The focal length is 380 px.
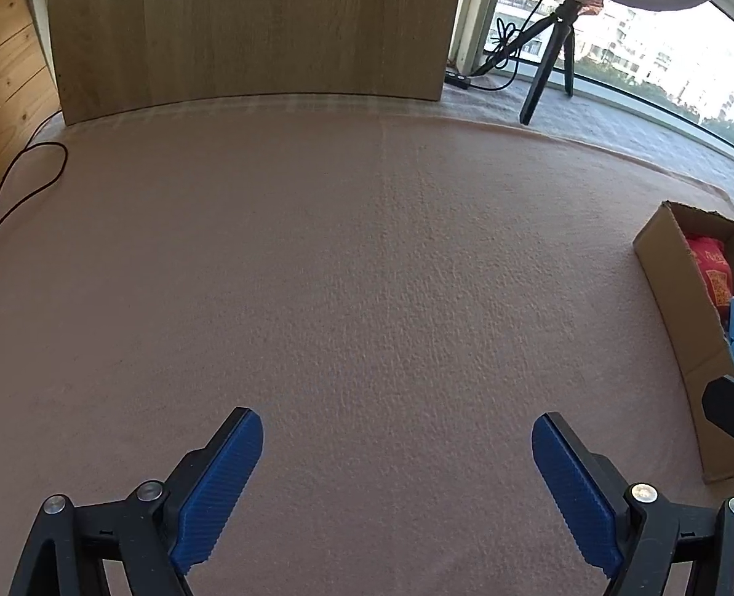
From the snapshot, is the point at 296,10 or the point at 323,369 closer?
the point at 323,369

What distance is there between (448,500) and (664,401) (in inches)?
7.84

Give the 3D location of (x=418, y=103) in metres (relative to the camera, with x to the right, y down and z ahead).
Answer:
(0.059, -0.241, 0.421)

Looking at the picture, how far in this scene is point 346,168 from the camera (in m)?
0.336

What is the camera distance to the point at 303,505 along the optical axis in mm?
188

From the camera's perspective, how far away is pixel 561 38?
36.2cm

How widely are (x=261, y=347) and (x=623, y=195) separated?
42.0 cm

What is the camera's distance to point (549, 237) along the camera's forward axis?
310 mm

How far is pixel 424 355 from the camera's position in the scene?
0.242 m

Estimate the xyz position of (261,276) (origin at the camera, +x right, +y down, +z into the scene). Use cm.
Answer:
(-7.6, -1.6, 26.8)

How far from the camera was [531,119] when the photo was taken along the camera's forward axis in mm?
433

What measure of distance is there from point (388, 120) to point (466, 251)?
0.196 meters

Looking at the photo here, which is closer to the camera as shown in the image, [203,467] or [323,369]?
[203,467]

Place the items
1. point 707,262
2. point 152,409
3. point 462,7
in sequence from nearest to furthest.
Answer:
1. point 152,409
2. point 707,262
3. point 462,7

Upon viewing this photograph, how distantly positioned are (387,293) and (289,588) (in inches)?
8.00

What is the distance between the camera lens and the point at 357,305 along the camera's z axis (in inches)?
10.21

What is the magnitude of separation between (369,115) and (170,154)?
0.224 m

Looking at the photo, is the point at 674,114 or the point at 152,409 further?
the point at 674,114

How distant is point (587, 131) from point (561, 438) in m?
0.522

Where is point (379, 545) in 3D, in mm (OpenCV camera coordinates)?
(4, 136, 177)

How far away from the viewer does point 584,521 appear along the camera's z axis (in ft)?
0.216

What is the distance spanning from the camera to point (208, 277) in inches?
10.44

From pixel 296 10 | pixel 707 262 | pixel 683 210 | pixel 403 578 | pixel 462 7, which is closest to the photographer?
pixel 403 578
